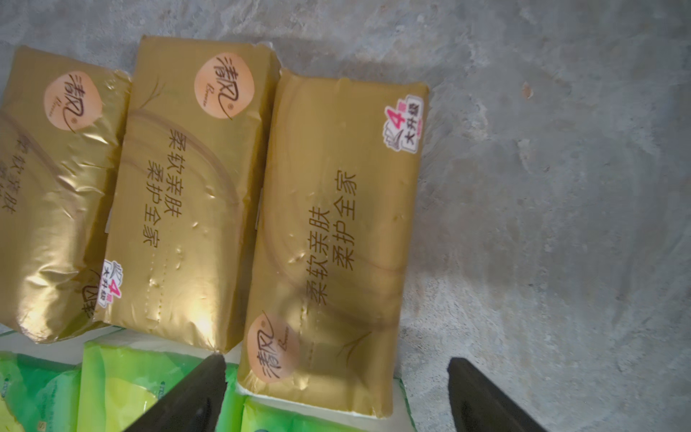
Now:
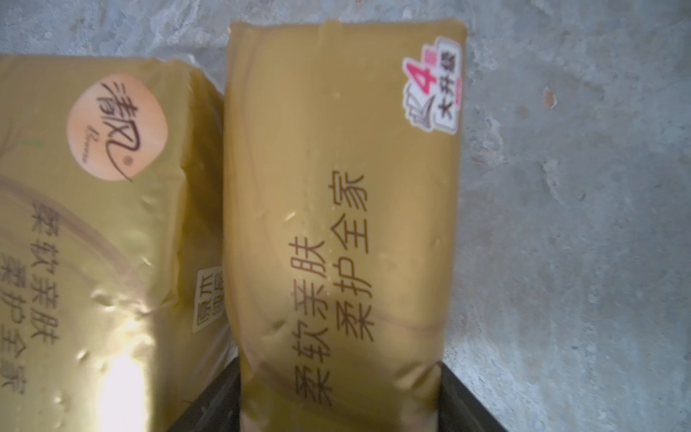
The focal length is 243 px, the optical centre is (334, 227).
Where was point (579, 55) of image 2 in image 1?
[554, 57]
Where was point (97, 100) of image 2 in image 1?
[214, 68]
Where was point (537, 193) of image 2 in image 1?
[512, 164]
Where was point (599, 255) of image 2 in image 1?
[556, 215]
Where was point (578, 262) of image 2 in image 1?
[539, 219]
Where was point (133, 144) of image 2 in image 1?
[234, 96]
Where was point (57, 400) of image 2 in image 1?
[178, 251]
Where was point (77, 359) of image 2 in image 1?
[191, 227]
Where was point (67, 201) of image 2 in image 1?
[192, 129]
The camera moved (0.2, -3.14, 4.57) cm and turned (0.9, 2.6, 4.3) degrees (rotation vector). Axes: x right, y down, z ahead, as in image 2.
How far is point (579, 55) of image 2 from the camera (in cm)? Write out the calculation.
Same point in image 1: (554, 57)
Lens distortion: small, but non-square pixels can throw off triangulation
Depth ≈ 13.9 cm
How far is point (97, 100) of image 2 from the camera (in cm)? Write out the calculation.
Same point in image 1: (214, 68)
Lens distortion: small, but non-square pixels can throw off triangulation
Depth ≈ 7.7 cm
